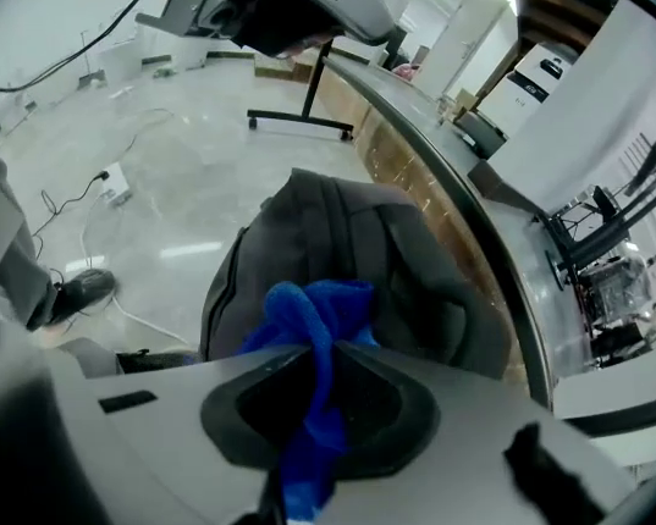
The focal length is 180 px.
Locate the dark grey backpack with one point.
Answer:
[418,250]

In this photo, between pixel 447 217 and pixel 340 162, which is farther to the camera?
pixel 340 162

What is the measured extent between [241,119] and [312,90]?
1.316ft

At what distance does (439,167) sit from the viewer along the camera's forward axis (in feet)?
0.86

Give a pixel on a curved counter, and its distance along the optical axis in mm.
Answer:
[472,200], 227 mm

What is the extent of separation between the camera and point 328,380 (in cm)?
10.2

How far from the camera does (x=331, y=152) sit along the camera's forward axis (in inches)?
33.33

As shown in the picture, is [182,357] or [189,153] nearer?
[182,357]

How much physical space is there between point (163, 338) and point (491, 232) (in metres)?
0.67

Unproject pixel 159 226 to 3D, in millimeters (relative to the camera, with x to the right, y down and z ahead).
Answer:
(-499, -101, 423)

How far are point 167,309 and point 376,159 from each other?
97.0cm

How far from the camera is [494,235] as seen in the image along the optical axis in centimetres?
20.6

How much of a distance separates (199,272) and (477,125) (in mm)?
1719

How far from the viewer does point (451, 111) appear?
83.3cm

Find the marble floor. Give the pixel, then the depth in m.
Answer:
(163, 183), 0.476 m

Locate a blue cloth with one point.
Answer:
[309,311]

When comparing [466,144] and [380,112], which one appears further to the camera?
[466,144]

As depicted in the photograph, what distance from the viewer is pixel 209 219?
48.7 cm

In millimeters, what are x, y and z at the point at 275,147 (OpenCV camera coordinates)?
(-237, -521, 726)

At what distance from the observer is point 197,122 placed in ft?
2.15

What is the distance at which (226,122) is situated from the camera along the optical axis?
28.00 inches
